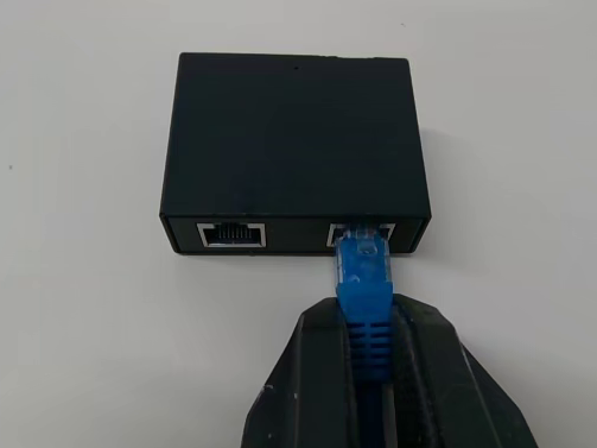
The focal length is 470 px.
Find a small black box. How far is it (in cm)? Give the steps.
Location: (293, 147)
Endpoints: (167, 153), (421, 153)
Apparent size = 421 − 167 = 254 px
Actual size ≈ 5.6 cm
Distance from the camera = focal length × actual size ÷ apparent size = 470 × 5.6 ÷ 254 = 10.4 cm
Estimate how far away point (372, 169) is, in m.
0.102
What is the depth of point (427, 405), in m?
0.063
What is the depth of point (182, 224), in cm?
10.0
